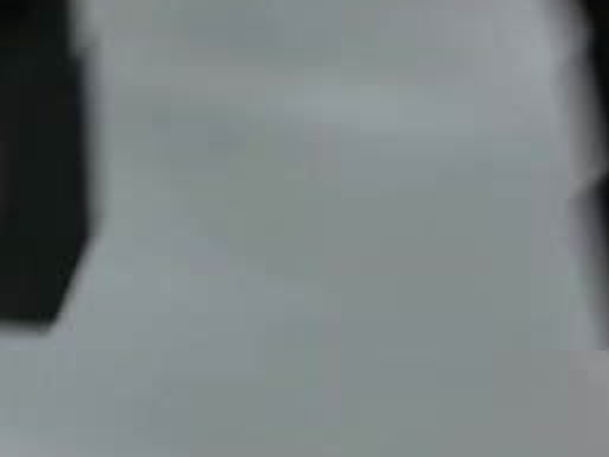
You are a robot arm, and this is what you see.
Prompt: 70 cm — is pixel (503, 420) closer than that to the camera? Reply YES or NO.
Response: YES

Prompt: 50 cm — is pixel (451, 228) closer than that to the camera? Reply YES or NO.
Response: YES

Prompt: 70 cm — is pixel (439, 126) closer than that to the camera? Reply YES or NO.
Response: YES

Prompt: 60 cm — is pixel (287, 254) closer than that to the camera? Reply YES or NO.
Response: YES

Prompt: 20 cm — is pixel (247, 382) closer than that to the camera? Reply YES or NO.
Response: NO

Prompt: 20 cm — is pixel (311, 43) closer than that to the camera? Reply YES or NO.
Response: NO

